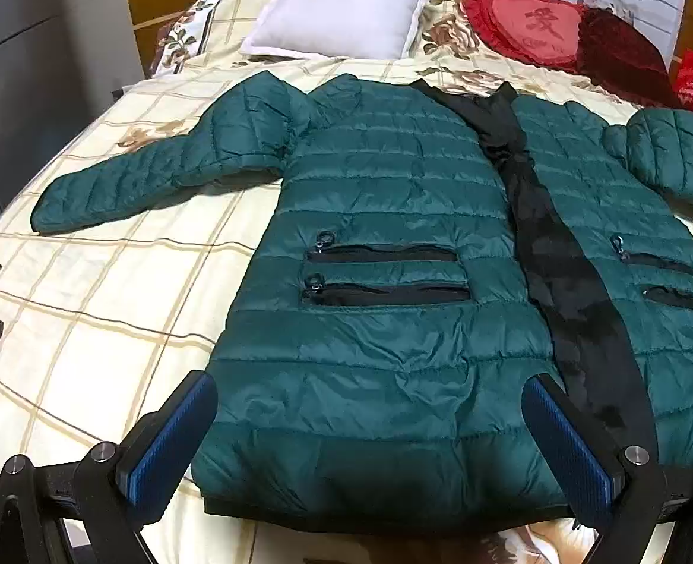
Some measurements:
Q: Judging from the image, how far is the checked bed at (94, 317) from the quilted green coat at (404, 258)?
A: approximately 28.1 cm
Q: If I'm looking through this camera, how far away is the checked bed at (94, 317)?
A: approximately 28.0 cm
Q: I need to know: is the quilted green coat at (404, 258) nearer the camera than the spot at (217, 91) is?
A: yep
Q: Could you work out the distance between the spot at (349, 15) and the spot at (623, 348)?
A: approximately 87.5 cm
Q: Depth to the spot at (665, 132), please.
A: approximately 33.8 cm
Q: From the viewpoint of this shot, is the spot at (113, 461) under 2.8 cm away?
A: nope
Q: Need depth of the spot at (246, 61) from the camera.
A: approximately 77.6 cm
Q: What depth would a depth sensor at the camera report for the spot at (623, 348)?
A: approximately 19.2 cm
